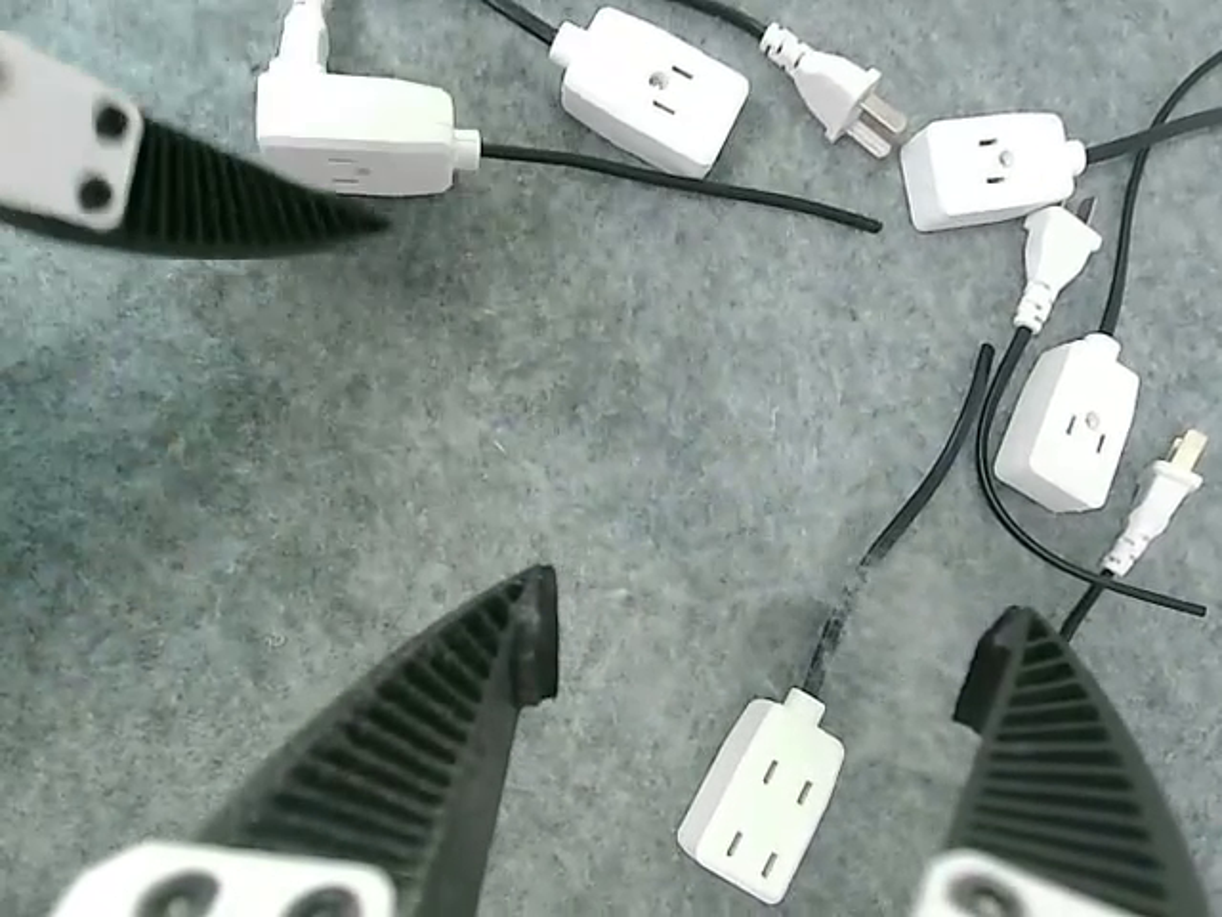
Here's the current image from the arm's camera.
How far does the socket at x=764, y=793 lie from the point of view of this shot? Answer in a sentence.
Its depth is about 24.4 cm.
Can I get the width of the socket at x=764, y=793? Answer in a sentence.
That'd be about 3.4 cm.
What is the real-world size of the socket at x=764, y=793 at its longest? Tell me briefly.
5.7 cm, roughly.
